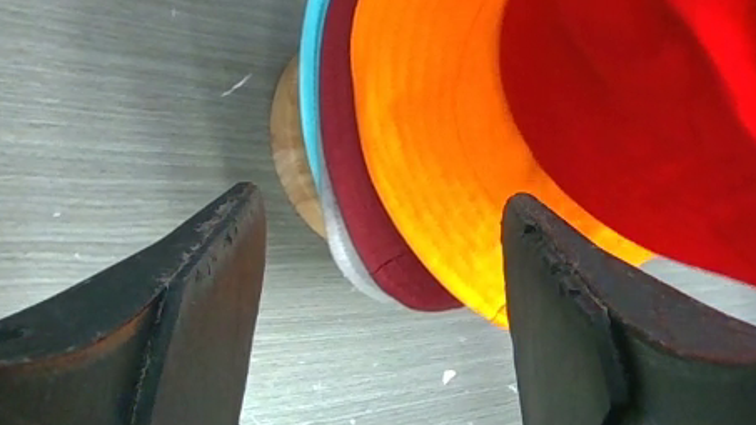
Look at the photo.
do the fingertips undershoot the orange hat seen at x=451, y=162 when the gripper goes 7.1 centimetres forward? Reply YES or NO. -> YES
which way sideways does the orange hat seen at x=451, y=162 need to go in the picture to line up with the gripper? -> left
